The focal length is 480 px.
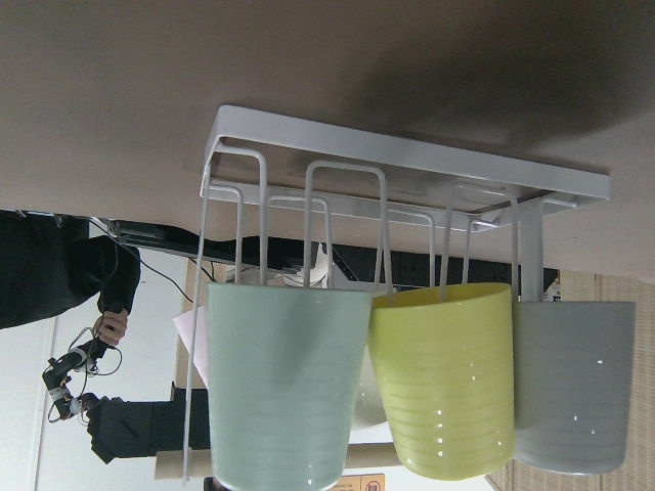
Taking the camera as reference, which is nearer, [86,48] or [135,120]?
[86,48]

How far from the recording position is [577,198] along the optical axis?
29.6 cm

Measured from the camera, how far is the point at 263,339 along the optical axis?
180 mm

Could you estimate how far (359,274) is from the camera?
0.651 m

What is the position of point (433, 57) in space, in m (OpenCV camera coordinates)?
(0.036, -0.066, 0.164)

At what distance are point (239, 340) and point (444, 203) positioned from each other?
0.234 m

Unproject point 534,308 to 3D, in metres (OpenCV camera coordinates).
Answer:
(0.100, 0.029, 0.230)

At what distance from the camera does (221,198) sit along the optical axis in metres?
0.332

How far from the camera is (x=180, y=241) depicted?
22.91 inches

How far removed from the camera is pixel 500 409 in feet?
0.708

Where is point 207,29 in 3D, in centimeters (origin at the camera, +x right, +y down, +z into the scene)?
(-3.9, -7.1, 15.4)

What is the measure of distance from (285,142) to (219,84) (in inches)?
1.52

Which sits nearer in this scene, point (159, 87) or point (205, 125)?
point (159, 87)

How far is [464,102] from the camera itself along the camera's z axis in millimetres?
196

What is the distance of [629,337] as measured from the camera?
0.747ft

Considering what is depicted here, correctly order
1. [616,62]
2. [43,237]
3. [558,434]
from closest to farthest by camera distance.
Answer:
1. [616,62]
2. [558,434]
3. [43,237]

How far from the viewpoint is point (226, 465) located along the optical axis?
0.189 meters

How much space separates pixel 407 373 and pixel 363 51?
13.6 centimetres

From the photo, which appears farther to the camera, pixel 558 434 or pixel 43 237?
pixel 43 237

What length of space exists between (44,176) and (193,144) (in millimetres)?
165

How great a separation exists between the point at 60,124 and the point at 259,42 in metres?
0.143

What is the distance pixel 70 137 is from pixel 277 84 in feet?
0.480

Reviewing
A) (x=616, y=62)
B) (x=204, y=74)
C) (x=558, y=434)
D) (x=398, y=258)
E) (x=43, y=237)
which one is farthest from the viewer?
(x=43, y=237)
